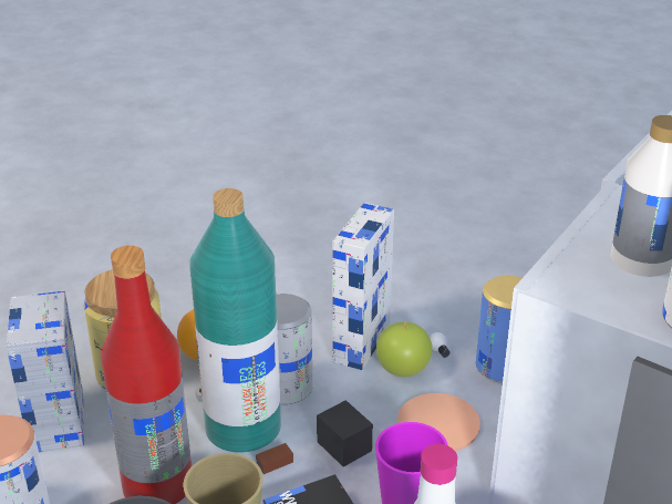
<question>what depth is the point at <410, 454> at
(A) 6.59 meters
(B) 3.61 meters
(C) 1.98 meters
(D) 1.08 meters</question>
<answer>D</answer>
<question>Tell me how far into the scene the block at pixel <275, 458> sits, measured from the camera.
(A) 1.15 meters
(B) 2.16 meters
(C) 0.61 meters</question>
<answer>A</answer>
<question>How far into the scene is the can at pixel <3, 472>, counting from the camera?
(A) 3.96 meters
(B) 1.02 meters
(C) 7.80 meters
(D) 2.01 meters</question>
<answer>B</answer>
<question>Depth estimate for the bulb at pixel <440, 343>, please.
(A) 2.26 meters
(B) 1.31 meters</question>
<answer>B</answer>
<question>camera to the coaster at pixel <444, 417> distance pls
(A) 1.22 meters
(B) 0.45 meters
(C) 0.74 meters</question>
<answer>A</answer>
<question>Depth reading at the point at <259, 331>?
(A) 1.09 meters
(B) 2.63 meters
(C) 1.70 meters
(D) 0.70 meters</question>
<answer>A</answer>
<question>Guess how far the point at <301, 19> is from the lens.
(A) 4.79 meters
(B) 2.27 meters</question>
<answer>B</answer>
